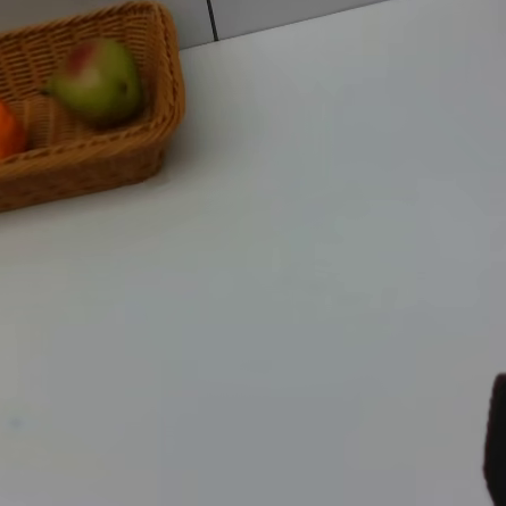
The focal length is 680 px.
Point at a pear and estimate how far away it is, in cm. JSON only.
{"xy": [96, 82], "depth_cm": 54.7}
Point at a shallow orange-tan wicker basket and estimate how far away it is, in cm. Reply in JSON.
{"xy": [73, 159], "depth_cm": 49.4}
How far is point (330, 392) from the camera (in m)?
0.403
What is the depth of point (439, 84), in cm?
55.8
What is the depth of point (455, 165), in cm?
49.8
